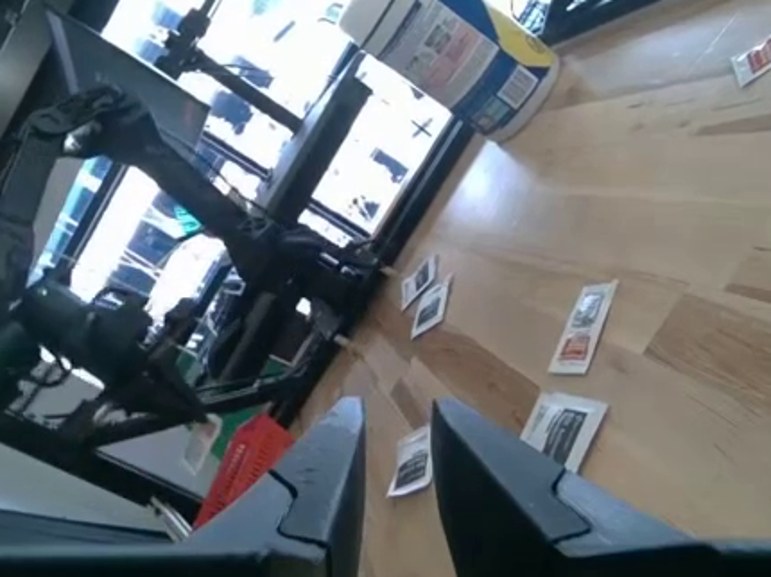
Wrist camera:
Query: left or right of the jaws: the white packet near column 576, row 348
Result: right
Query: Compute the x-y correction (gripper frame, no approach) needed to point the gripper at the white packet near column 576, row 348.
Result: right: 4.8 inches, then down: 3.1 inches
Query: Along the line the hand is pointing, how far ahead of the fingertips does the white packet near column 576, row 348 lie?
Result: roughly 8.7 inches
